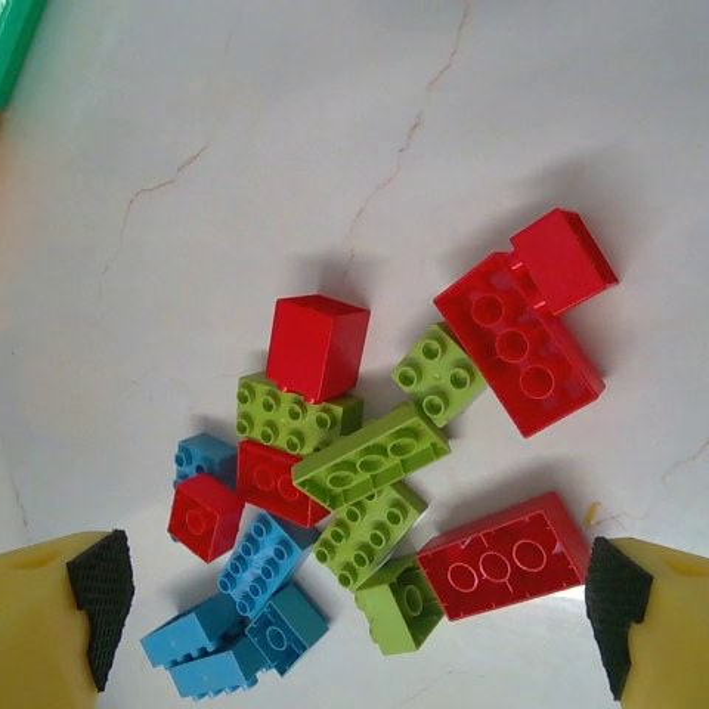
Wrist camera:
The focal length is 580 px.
Euclidean distance, fingertips → the red lego at column 523, row 553 (mm)?

155 mm

Euclidean distance, fingertips → the lime green brick at column 402, row 442 (mm)?

163 mm

Euclidean distance, fingertips → the lime-green lego at column 399, row 604 (mm)?

180 mm

